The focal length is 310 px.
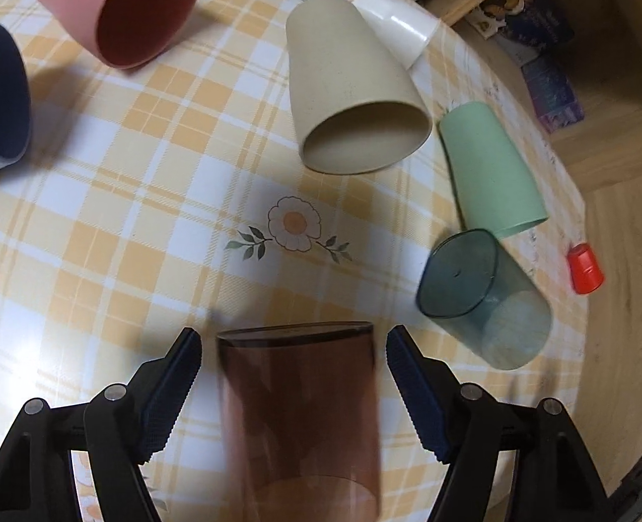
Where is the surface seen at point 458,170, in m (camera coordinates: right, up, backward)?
(0.110, 0.069, -0.219)

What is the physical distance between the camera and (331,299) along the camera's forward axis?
0.17 meters

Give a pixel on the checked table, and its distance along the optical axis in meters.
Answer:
(134,236), 0.124 meters

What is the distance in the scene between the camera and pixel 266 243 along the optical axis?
6.13 inches

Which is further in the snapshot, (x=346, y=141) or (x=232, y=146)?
(x=346, y=141)

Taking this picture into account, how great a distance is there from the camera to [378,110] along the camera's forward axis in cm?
16.8

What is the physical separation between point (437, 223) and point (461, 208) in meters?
0.03

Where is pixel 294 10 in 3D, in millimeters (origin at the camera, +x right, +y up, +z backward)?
(-13, 157, -148)

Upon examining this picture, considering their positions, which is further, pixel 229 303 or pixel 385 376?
pixel 385 376

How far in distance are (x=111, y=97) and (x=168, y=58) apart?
0.142ft

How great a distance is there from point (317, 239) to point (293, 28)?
0.13 meters

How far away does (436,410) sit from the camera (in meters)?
0.07

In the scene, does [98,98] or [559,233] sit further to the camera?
[559,233]

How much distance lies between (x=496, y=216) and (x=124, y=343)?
233mm

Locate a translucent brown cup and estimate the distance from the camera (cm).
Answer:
(302, 428), 9.2 cm

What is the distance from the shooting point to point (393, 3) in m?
0.17

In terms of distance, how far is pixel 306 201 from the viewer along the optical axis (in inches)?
6.69

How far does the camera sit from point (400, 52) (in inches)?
7.60

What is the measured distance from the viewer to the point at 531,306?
6.49 inches
